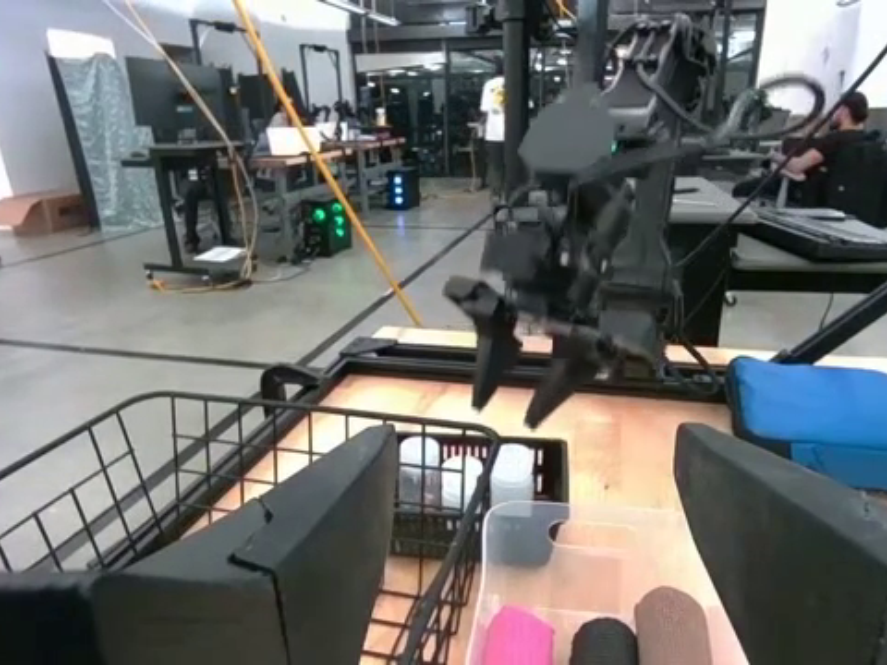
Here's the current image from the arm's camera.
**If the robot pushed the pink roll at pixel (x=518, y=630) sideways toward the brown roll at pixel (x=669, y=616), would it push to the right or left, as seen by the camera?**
Right

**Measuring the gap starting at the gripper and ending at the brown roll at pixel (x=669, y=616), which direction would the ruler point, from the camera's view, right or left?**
Right

